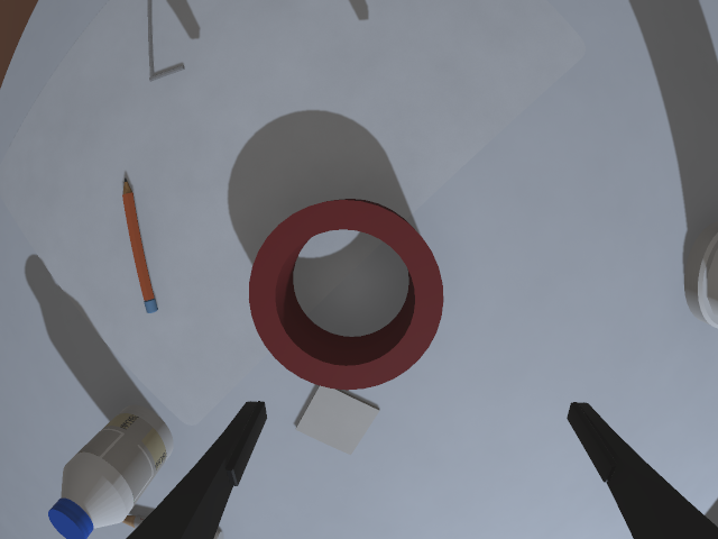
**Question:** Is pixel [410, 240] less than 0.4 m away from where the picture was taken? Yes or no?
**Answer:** yes

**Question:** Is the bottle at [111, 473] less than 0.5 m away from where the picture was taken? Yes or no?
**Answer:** yes

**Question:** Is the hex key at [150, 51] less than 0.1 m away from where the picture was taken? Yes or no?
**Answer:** no

